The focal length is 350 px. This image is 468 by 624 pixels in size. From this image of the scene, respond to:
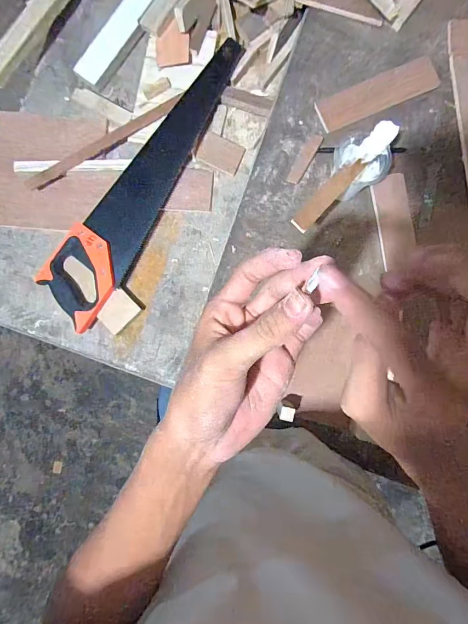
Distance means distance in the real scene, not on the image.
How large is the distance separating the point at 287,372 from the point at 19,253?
0.57 meters

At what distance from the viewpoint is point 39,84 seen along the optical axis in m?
0.61

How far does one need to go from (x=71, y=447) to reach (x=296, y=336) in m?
1.47

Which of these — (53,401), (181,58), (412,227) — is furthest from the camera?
(53,401)

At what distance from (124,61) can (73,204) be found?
259 mm

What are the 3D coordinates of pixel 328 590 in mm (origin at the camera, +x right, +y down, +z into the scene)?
(65, 192, 243)

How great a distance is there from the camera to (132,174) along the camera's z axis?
577 millimetres

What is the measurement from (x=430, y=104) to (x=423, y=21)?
5.05 inches

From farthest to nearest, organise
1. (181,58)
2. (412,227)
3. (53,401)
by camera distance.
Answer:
(53,401) → (181,58) → (412,227)

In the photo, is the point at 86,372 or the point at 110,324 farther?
the point at 86,372

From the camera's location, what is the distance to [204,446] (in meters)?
0.23

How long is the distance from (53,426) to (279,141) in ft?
4.55

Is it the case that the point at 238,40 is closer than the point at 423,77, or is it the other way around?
the point at 423,77

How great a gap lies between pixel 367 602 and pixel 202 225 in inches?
20.53

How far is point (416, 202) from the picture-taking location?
53.2 centimetres

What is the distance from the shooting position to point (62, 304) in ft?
1.88

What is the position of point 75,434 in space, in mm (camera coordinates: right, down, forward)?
(-636, 492, 1412)

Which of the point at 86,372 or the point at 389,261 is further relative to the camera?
the point at 86,372

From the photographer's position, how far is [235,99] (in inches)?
23.72

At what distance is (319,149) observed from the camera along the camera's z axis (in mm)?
544

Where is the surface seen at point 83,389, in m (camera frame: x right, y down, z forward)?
(-0.604, 0.310, 1.407)

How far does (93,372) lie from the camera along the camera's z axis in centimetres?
141.1

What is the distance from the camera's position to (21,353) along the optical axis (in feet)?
4.63
